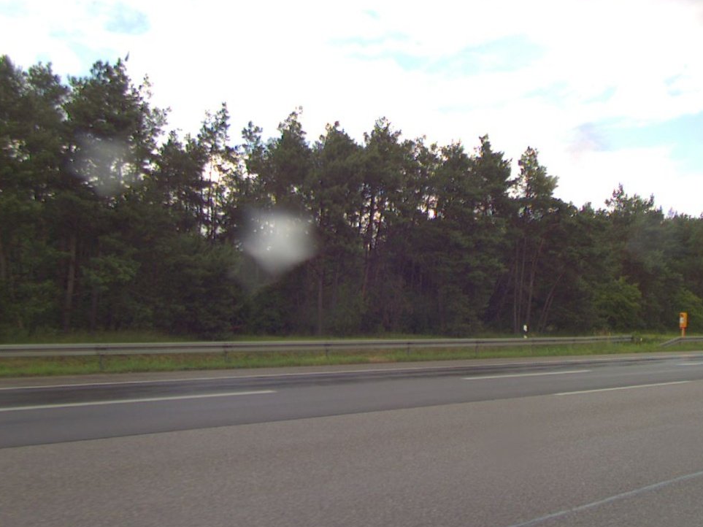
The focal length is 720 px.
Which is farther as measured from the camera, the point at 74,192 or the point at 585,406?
the point at 74,192

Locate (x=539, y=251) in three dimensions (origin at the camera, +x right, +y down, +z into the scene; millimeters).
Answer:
(14598, -873, 56289)

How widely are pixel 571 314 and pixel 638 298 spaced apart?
13753 mm

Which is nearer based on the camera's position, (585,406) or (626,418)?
(626,418)

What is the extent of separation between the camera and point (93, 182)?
101ft

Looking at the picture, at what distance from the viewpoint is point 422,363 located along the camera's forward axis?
23448 millimetres

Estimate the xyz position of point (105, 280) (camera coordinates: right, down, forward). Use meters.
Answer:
(-9.54, 0.67, 28.27)

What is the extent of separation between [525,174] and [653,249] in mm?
17144

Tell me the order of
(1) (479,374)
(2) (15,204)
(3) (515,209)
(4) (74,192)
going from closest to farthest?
(1) (479,374)
(2) (15,204)
(4) (74,192)
(3) (515,209)

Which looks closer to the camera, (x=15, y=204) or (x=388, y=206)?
(x=15, y=204)

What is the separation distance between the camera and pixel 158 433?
359 inches

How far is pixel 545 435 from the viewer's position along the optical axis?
9.29 metres

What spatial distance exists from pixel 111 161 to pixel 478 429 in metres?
27.1

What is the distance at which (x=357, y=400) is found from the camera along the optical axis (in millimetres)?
12939

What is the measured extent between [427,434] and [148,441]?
3449 millimetres

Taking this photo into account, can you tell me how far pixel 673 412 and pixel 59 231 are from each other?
28.8 meters

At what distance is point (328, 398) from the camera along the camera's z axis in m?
13.1

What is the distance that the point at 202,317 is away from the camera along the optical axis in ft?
112

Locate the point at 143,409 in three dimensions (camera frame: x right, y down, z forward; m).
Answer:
(-3.28, 2.21, 11.33)

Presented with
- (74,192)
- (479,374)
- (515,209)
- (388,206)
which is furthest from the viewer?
(515,209)

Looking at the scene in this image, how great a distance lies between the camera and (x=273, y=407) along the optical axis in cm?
1167

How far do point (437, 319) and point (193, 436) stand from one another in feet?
128

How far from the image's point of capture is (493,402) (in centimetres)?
1273
